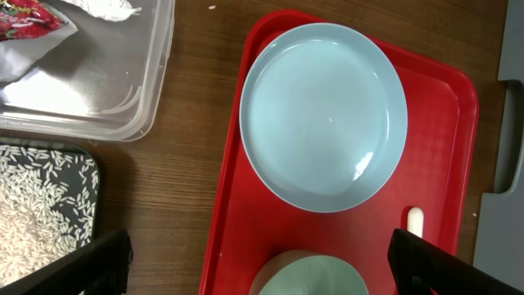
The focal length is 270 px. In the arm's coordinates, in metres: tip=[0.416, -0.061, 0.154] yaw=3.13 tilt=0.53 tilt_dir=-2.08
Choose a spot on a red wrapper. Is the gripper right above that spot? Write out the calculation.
Red wrapper: at (29, 16)
Spot straight below the gripper: (215, 186)
Offset right in the picture ~ -0.129 m
Offset up in the picture ~ 0.122 m
Picture right, in the arm's axes = (cos(yaw), sin(yaw)) = (cos(3.13), sin(3.13)) = (-1.000, 0.012)
Picture up, in the arm's axes = (-sin(yaw), cos(yaw)) = (-0.012, -1.000)
Move = offset right * picture right + offset up * picture up = -0.129 * (-1.000, 0.012) + 0.122 * (-0.012, -1.000) = (0.128, -0.124) m
Goal = tip + move = (0.416, -0.061) + (0.128, -0.124) = (0.544, -0.185) m
Length of the move = sqrt(0.128**2 + (-0.124)**2) = 0.178 m
Lined up (within 0.02 m)? 0.178 >= 0.02, so no
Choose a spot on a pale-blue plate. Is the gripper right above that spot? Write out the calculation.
Pale-blue plate: at (322, 115)
Spot straight below the gripper: (215, 186)
Offset right in the picture ~ 0.110 m
Offset up in the picture ~ 0.071 m
Picture right, in the arm's axes = (cos(yaw), sin(yaw)) = (cos(3.13), sin(3.13)) = (-1.000, 0.012)
Picture up, in the arm's axes = (-sin(yaw), cos(yaw)) = (-0.012, -1.000)
Move = offset right * picture right + offset up * picture up = 0.110 * (-1.000, 0.012) + 0.071 * (-0.012, -1.000) = (-0.111, -0.070) m
Goal = tip + move = (0.416, -0.061) + (-0.111, -0.070) = (0.305, -0.131) m
Length of the move = sqrt((-0.111)**2 + (-0.070)**2) = 0.131 m
Lined up (within 0.02 m)? 0.131 >= 0.02, so no
